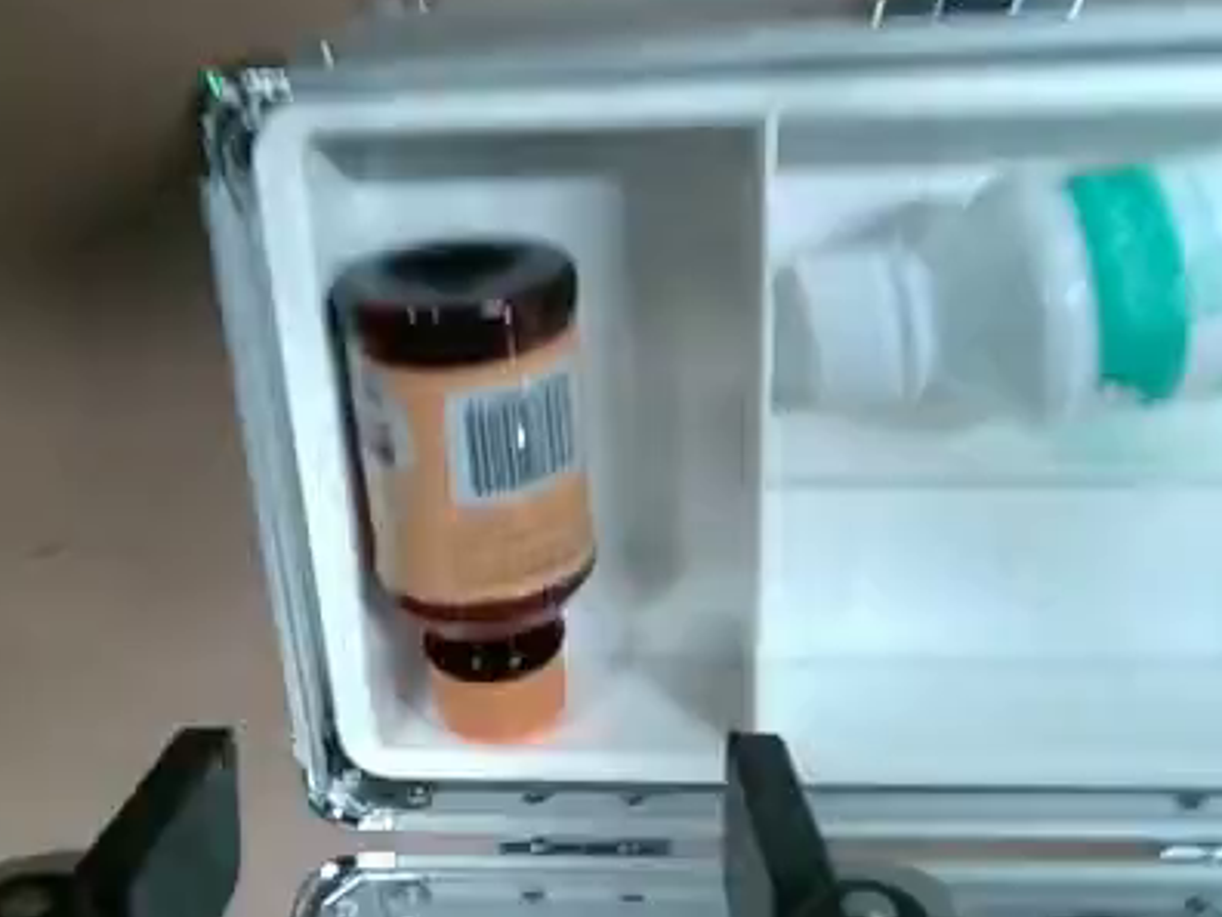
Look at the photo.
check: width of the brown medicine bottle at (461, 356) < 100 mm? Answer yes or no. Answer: yes
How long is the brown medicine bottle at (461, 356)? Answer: 104 mm
